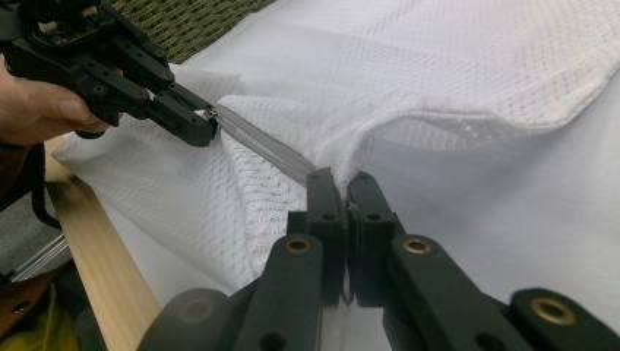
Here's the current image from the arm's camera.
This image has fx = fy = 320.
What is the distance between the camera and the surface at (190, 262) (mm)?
The depth of the surface at (190, 262) is 196mm.
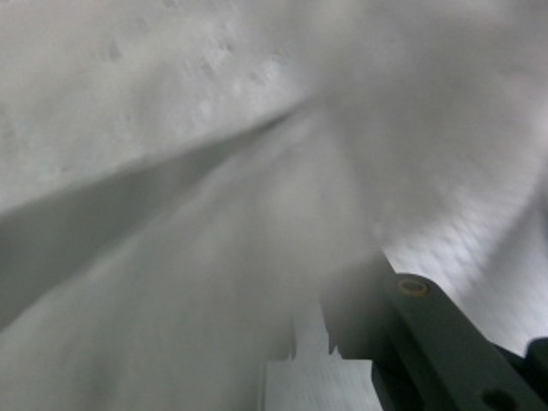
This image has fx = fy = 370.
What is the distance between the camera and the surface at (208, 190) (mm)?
The depth of the surface at (208, 190) is 146mm.
